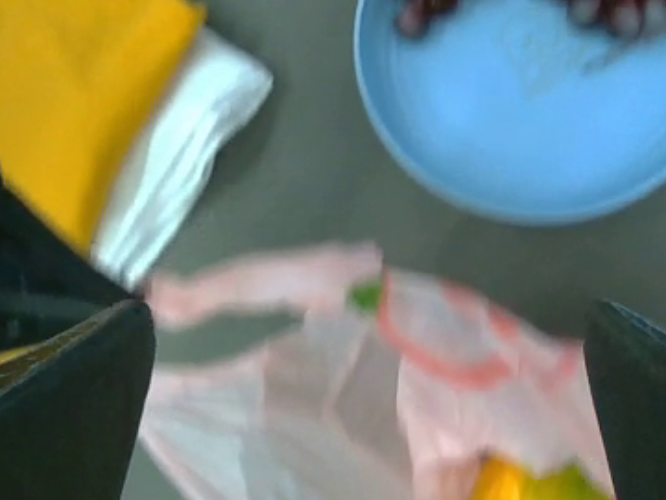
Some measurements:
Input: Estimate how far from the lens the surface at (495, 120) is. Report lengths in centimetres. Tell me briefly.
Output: The depth of the surface at (495, 120) is 39.3 cm.
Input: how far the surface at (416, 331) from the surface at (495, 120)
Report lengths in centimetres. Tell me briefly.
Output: The straight-line distance between the surface at (416, 331) and the surface at (495, 120) is 18.5 cm.
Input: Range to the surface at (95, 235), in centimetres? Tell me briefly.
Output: The surface at (95, 235) has a depth from the camera of 42.6 cm.
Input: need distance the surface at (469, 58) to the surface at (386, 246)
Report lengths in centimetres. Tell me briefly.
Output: Measured point to point, the surface at (469, 58) and the surface at (386, 246) are 11.6 cm apart.
